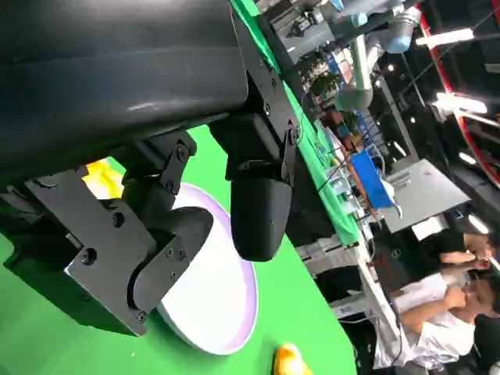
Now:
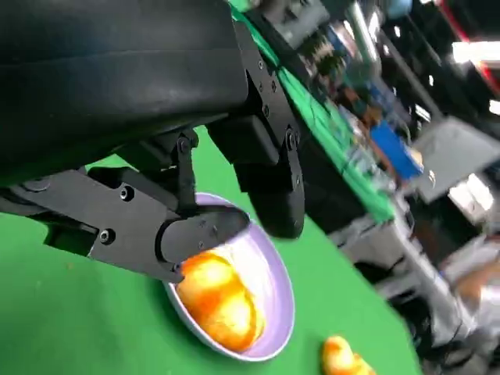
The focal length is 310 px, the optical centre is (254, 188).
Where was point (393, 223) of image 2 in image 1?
[356, 247]
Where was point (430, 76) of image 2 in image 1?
[412, 117]
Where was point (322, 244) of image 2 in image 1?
[289, 254]
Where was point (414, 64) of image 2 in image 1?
[401, 103]
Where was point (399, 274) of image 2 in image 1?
[353, 297]
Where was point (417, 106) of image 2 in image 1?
[395, 143]
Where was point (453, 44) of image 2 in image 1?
[438, 93]
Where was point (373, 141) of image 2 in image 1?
[352, 166]
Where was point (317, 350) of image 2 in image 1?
[272, 354]
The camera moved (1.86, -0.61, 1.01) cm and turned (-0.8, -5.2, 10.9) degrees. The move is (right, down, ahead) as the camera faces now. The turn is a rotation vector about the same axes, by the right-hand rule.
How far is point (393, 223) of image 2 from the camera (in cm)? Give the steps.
In image 1: (356, 247)
Lens distortion: small
Corrected for the turn = (356, 247) rotated by (0.8, 5.2, -10.9) degrees = (397, 221)
Disparity in x = 397 - 393 = 4 px, too small to triangulate
Depth ≈ 112.0 cm
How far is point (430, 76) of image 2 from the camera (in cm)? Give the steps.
In image 1: (412, 117)
Lens distortion: small
Corrected for the turn = (412, 117) rotated by (0.8, 5.2, -10.9) degrees = (432, 76)
Disparity in x = 432 - 430 = 2 px, too small to triangulate
Depth ≈ 471.7 cm
